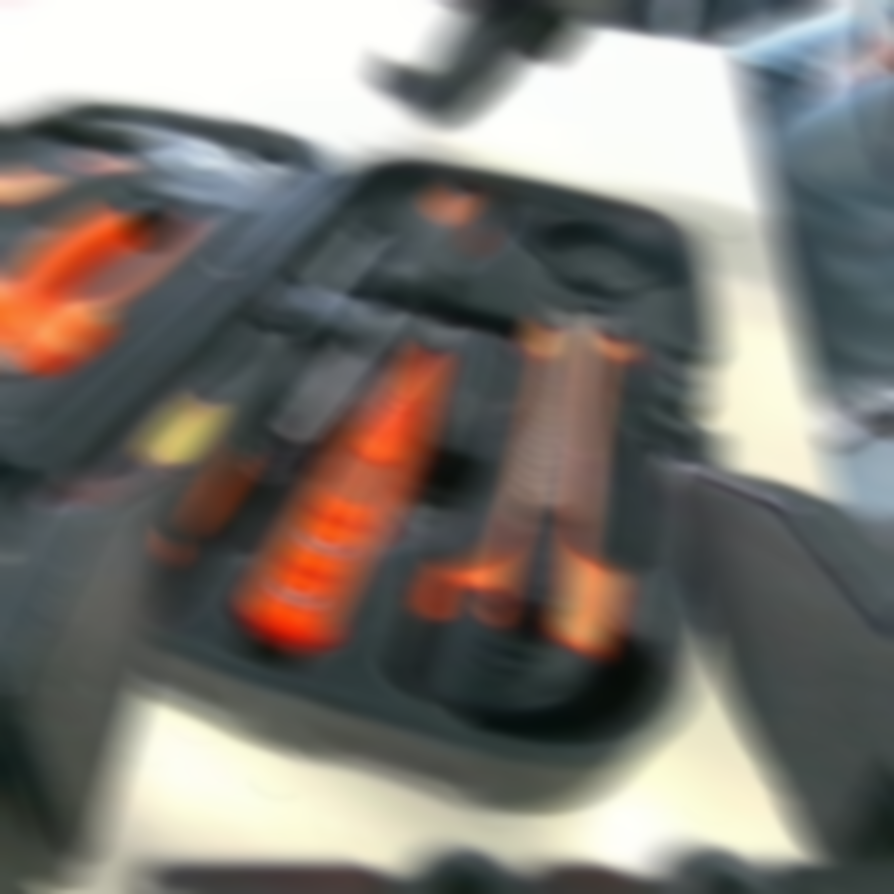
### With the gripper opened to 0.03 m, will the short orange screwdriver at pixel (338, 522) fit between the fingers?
yes

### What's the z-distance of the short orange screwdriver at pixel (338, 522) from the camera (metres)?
0.166 m

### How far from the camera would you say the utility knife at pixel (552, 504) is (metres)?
0.174 m

